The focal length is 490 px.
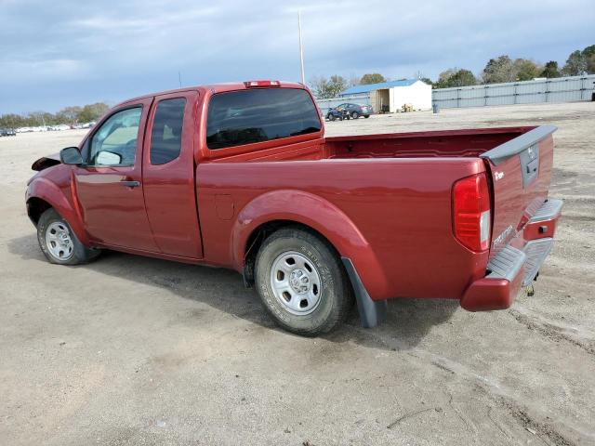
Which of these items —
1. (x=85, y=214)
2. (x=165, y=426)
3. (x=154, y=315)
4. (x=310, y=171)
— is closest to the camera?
(x=165, y=426)

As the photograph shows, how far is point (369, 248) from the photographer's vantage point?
3.09 m

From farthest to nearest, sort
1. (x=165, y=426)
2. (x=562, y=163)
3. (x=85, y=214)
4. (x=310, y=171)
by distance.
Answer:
(x=562, y=163)
(x=85, y=214)
(x=310, y=171)
(x=165, y=426)

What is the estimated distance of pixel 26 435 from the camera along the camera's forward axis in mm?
2764

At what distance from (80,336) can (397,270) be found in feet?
8.52

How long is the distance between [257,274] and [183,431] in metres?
1.33

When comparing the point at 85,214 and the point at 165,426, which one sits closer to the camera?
the point at 165,426

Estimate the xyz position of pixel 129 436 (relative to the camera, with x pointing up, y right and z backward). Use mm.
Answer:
(-1176, -925, -2701)

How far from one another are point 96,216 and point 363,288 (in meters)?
3.15

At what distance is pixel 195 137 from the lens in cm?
400

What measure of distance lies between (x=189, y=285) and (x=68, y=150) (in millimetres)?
1808

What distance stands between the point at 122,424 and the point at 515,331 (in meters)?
2.69

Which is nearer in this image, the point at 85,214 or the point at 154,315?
the point at 154,315

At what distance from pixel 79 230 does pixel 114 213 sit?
80cm

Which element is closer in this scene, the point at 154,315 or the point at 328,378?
the point at 328,378

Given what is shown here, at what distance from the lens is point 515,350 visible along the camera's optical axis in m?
3.26

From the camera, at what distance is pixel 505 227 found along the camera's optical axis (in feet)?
10.1

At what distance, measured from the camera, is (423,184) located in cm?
279

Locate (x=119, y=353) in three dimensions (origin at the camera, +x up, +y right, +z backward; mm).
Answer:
(-964, -1314, -3615)

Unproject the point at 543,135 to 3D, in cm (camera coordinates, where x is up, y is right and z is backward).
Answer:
(64, 180, -359)

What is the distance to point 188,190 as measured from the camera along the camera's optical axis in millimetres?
4027

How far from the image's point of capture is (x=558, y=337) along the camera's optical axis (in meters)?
3.37

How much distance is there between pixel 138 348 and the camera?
3.66m
